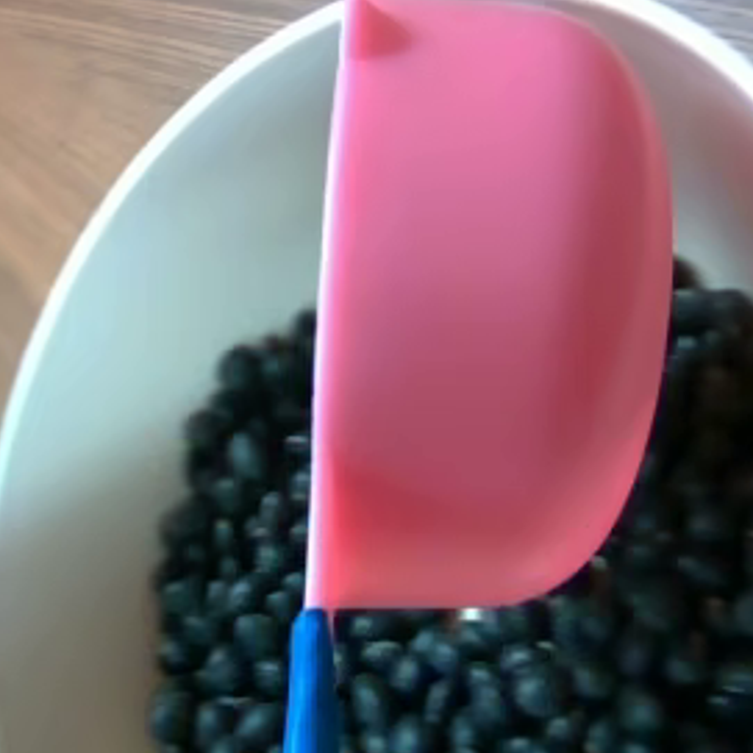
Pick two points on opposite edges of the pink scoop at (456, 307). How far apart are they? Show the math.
Actual size ≈ 3.8 cm
Opposite edges: (320, 297), (664, 323)
Apparent size = √((664 − 320)² + (323 − 297)²) = 345 px
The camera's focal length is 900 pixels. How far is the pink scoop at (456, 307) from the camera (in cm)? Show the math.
Distance from the camera = focal length × actual size ÷ apparent size = 900 × 3.8 ÷ 345 = 9.9 cm
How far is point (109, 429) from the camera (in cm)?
20.6
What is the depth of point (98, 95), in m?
0.40
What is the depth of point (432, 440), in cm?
9.4
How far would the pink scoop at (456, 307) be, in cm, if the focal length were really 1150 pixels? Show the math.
Distance from the camera = focal length × actual size ÷ apparent size = 1150 × 3.8 ÷ 345 = 12.7 cm
